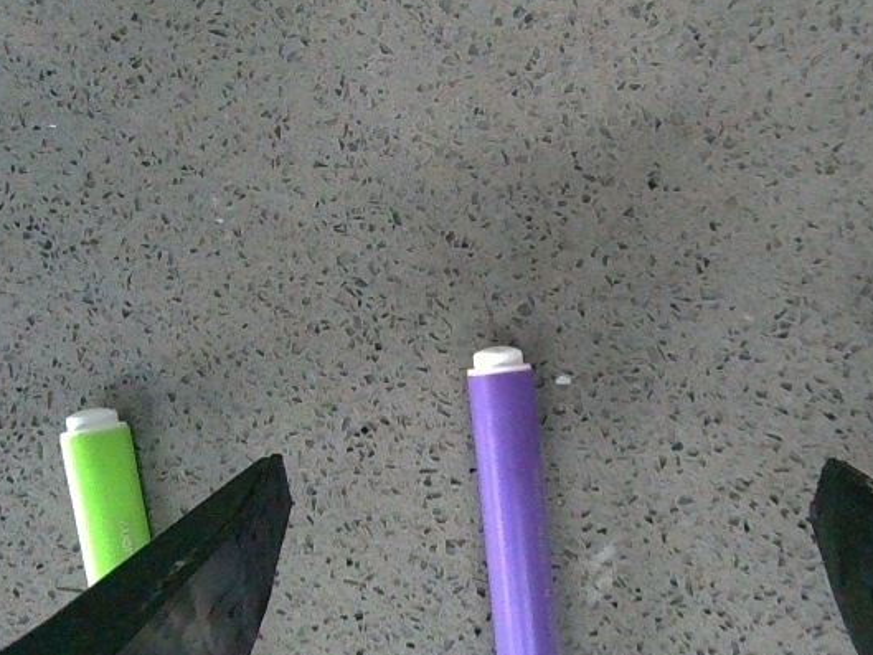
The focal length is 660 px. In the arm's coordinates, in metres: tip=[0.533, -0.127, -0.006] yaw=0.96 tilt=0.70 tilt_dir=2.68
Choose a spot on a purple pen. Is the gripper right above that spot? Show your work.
Purple pen: at (502, 385)
Going straight down, the gripper lands at: (545, 475)
Error right in the image ≈ -0.011 m
Error up in the image ≈ 0.021 m
Image right, in the arm's axes = (cos(yaw), sin(yaw)) = (cos(0.96), sin(0.96)) = (0.574, 0.819)
Image up, in the arm's axes = (-sin(yaw), cos(yaw)) = (-0.819, 0.574)
Move = error right × image right + error up × image up = -0.011 × (0.574, 0.819) + 0.021 × (-0.819, 0.574) = (-0.024, 0.003) m
New position = tip + move = (0.533, -0.127) + (-0.024, 0.003) = (0.509, -0.124) m
Length of the move = √((-0.024)² + 0.003²) = 0.024 m
Lined up (within 0.02 m)? 0.024 ≥ 0.02, so no
